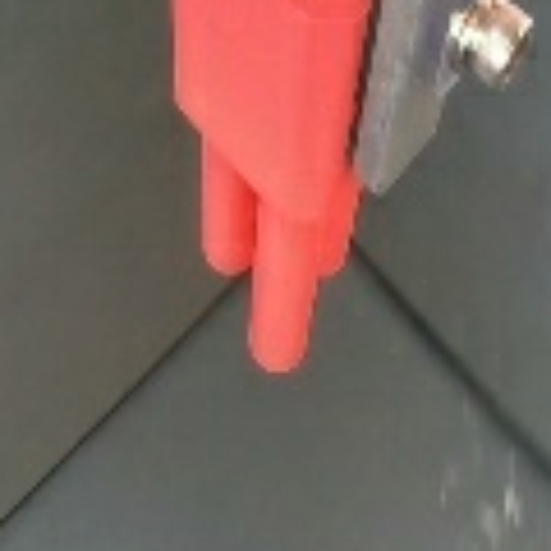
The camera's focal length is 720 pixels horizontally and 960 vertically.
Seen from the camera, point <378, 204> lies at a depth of 18.0 inches.
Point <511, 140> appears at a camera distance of 16.4 inches.
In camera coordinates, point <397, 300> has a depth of 18.2 inches.
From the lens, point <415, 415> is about 17.1 inches away.
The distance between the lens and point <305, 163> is 5.3 inches.
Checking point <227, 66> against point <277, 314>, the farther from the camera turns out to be point <277, 314>.
